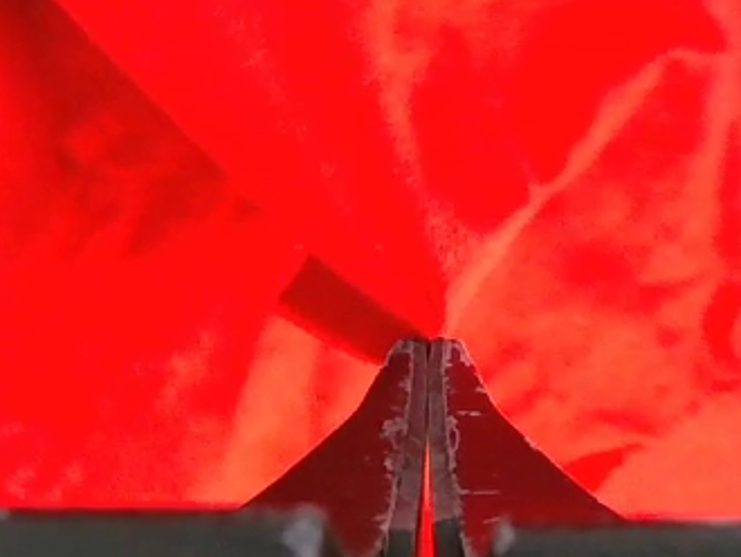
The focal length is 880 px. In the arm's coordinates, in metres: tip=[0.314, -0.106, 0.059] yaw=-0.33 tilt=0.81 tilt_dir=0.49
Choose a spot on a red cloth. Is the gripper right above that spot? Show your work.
Red cloth: at (171, 57)
Where the gripper would land: (298, 284)
Offset right in the picture ≈ -0.023 m
Offset up in the picture ≈ 0.049 m
Picture right, in the arm's axes = (cos(yaw), sin(yaw)) = (cos(-0.33), sin(-0.33)) = (0.946, -0.324)
Picture up, in the arm's axes = (-sin(yaw), cos(yaw)) = (0.324, 0.946)
Move = offset right × picture right + offset up × picture up = -0.023 × (0.946, -0.324) + 0.049 × (0.324, 0.946) = (-0.006, 0.054) m
New position = tip + move = (0.314, -0.106) + (-0.006, 0.054) = (0.308, -0.052) m
Length of the move = √((-0.006)² + 0.054²) = 0.054 m
Lined up (within 0.02 m)? 0.054 ≥ 0.02, so no
